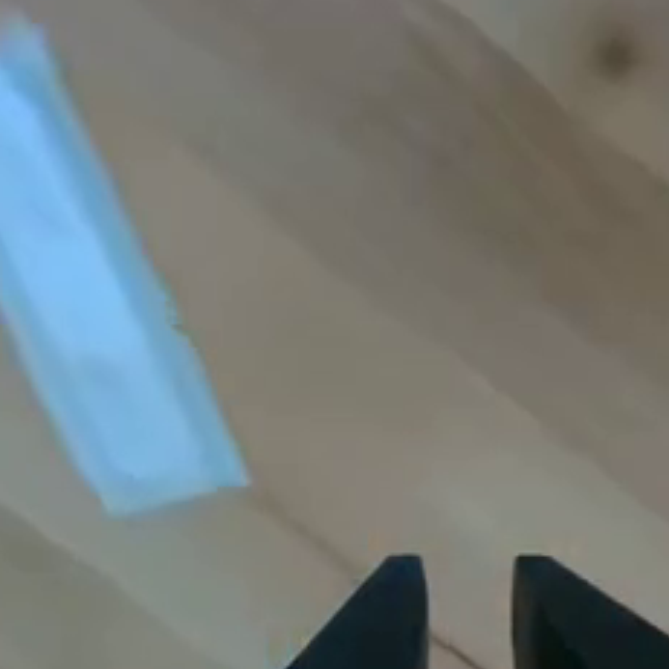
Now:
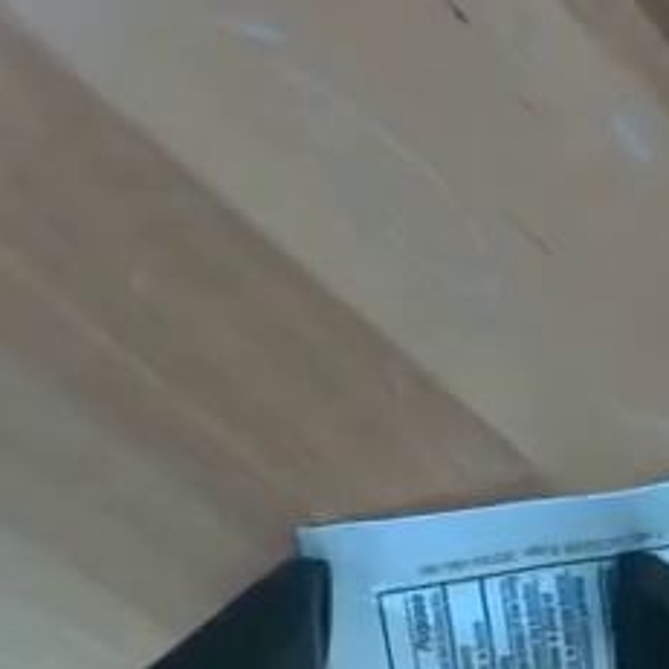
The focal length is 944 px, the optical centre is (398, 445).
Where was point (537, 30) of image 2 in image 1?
out of view
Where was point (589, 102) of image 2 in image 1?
out of view
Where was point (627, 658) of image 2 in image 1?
on the gripper
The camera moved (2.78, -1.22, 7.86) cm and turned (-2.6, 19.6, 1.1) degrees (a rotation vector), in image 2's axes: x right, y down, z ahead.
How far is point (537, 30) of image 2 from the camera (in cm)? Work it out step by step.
In image 1: out of view, so can't triangulate
Estimated depth ~ 7.3 cm
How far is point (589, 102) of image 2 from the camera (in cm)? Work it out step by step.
In image 1: out of view, so can't triangulate
Estimated depth ~ 7.6 cm
